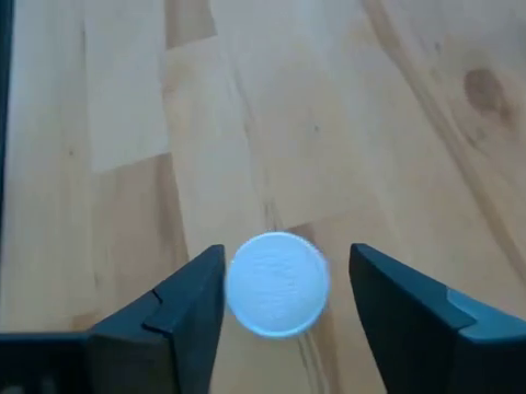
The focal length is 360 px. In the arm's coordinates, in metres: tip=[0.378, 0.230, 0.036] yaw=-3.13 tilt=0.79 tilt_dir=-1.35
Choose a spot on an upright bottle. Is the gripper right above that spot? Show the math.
Upright bottle: at (277, 282)
Spot straight below the gripper: (294, 258)
Error right in the image ≈ -0.003 m
Error up in the image ≈ -0.010 m
Image right, in the arm's axes = (cos(yaw), sin(yaw)) = (cos(-3.13), sin(-3.13)) = (-1.000, -0.012)
Image up, in the arm's axes = (-sin(yaw), cos(yaw)) = (0.012, -1.000)
Move = error right · image right + error up · image up = -0.003 · (-1.000, -0.012) + (-0.010) · (0.012, -1.000) = (0.003, 0.010) m
Target = tip + move = (0.378, 0.230) + (0.003, 0.010) = (0.381, 0.240) m
Length of the move = √(0.003² + 0.010²) = 0.010 m
Lined up (within 0.02 m)? 0.010 < 0.02, so yes
